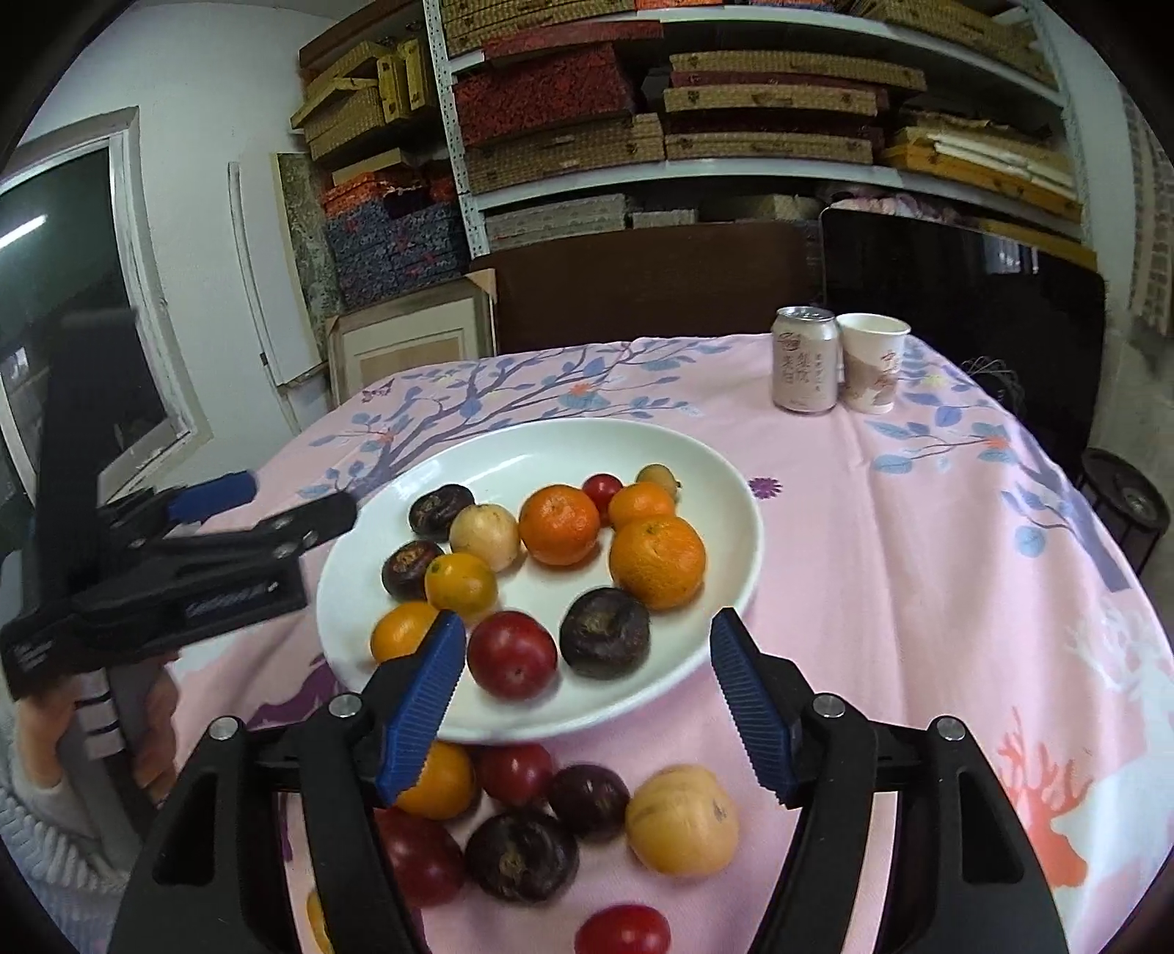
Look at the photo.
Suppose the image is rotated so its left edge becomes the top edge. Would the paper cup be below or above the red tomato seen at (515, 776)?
below
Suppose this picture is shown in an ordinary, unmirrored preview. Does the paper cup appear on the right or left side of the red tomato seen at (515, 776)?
right
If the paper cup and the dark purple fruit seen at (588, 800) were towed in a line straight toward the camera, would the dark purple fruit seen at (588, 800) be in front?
yes
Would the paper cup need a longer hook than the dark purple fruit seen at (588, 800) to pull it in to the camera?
yes
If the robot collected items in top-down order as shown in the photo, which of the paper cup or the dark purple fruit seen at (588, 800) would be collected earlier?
the paper cup
